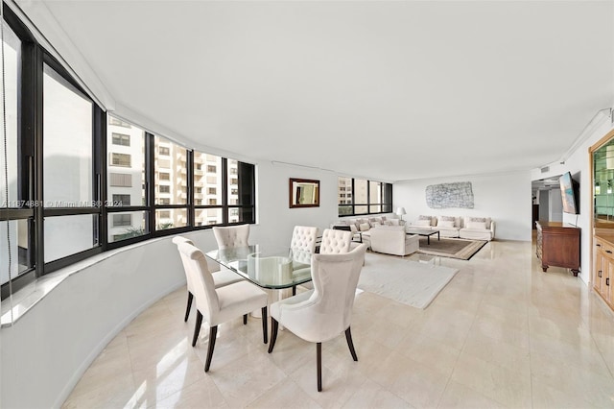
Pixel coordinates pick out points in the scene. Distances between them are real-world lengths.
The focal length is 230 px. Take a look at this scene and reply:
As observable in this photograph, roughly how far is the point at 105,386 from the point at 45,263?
964 mm

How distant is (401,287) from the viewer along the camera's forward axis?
3416 millimetres

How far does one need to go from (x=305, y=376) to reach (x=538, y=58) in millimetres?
2775

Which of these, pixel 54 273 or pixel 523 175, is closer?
pixel 54 273

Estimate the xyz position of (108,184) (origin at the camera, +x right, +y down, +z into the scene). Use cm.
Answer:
(-207, -21, 240)

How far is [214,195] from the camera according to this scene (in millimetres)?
4398

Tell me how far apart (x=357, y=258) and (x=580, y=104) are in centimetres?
284

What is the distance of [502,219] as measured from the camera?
7.60 metres

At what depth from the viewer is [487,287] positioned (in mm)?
3410

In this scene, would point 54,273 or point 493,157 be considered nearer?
point 54,273

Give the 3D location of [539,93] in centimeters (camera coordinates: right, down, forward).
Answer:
(210, -100, 208)

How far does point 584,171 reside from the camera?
3473 millimetres

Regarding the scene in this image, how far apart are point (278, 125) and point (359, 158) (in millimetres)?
2668

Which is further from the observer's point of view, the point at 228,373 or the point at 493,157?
the point at 493,157

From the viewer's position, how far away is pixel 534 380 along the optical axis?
1646 mm

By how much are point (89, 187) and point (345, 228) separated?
544cm

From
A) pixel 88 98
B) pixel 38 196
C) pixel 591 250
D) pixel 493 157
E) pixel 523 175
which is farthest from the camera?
pixel 523 175

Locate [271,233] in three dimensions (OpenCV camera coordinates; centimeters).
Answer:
(-82, 68, 537)

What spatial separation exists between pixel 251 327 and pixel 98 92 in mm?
2545

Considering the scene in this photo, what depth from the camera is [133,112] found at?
2.51 m

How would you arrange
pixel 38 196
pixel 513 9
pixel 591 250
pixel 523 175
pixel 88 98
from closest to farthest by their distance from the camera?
pixel 513 9
pixel 38 196
pixel 88 98
pixel 591 250
pixel 523 175

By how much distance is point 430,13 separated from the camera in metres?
1.20

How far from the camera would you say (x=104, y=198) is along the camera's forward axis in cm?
231
